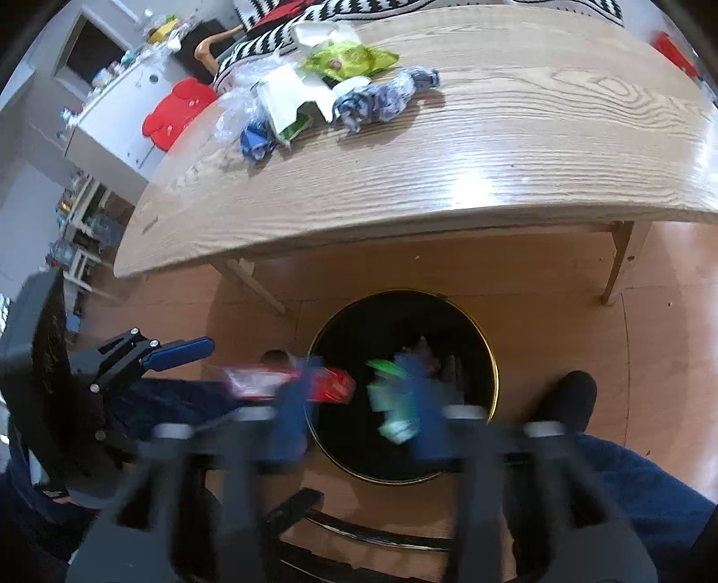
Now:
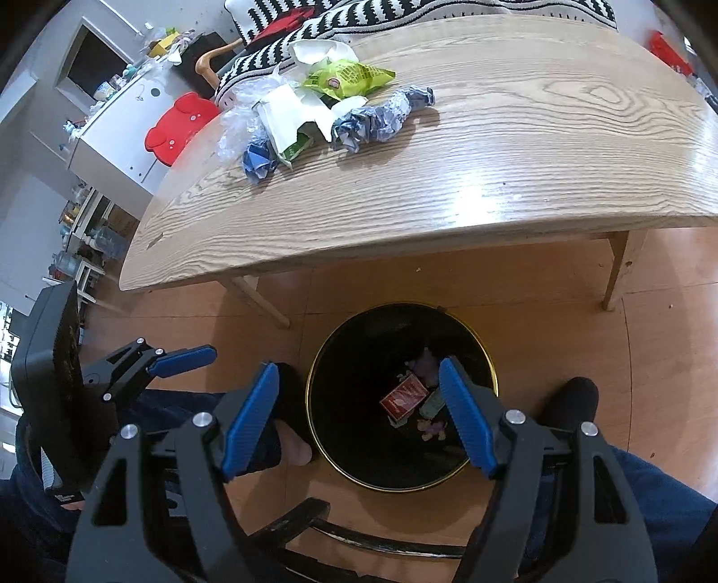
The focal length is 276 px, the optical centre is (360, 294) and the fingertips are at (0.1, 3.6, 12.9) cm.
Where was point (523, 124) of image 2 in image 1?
[530, 109]
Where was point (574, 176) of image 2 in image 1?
[583, 162]
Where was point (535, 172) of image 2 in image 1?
[544, 156]
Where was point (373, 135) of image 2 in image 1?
[376, 114]
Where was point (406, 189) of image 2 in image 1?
[409, 169]
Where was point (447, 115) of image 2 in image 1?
[453, 97]
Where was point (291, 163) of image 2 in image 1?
[289, 143]
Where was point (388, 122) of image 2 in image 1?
[392, 101]
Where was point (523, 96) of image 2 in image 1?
[530, 82]
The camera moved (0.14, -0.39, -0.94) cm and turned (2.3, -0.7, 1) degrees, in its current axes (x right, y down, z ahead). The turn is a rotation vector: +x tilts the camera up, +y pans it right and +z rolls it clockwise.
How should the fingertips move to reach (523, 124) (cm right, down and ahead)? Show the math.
Same point in image 1: (530, 109)
Lens distortion: too large to triangulate
Depth ≈ 15.5 cm
Right of the camera ≈ 12.6 cm
Down from the camera ≈ -13.1 cm
From the fingertips = (right, down, depth) − fingertips = (12.6, -13.1, 15.5) − (0.1, 3.6, 12.9) = (12.5, -16.7, 2.6) cm
Would the fingertips close on that exact spot? no
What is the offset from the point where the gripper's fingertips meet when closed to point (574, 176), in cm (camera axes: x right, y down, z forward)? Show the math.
Same point in image 1: (583, 162)
Lens distortion: too large to triangulate
Depth ≈ 12.5 cm
Right of the camera ≈ 13.8 cm
Down from the camera ≈ -7.6 cm
From the fingertips = (right, down, depth) − fingertips = (13.8, -7.6, 12.5) − (0.1, 3.6, 12.9) = (13.7, -11.2, -0.4) cm
Would the fingertips close on that exact spot? no
